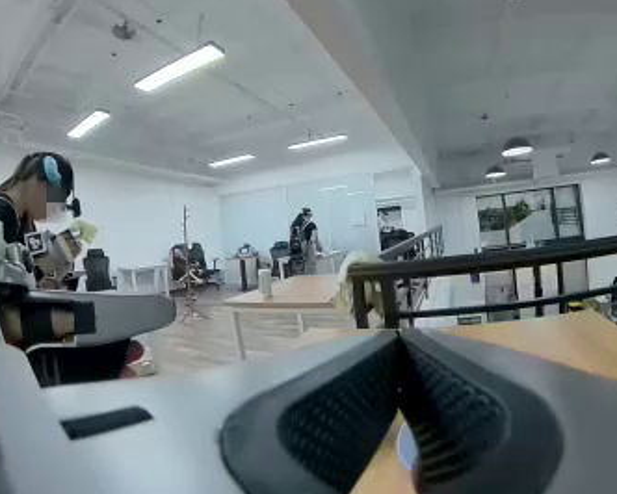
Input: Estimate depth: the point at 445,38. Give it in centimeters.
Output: ~247.3 cm
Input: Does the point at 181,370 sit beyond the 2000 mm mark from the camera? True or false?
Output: true
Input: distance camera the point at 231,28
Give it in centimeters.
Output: ~286.3 cm
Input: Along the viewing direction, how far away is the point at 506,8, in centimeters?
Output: ~176.7 cm
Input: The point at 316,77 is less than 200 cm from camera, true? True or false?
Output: false
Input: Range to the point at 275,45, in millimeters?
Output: ~3229 mm
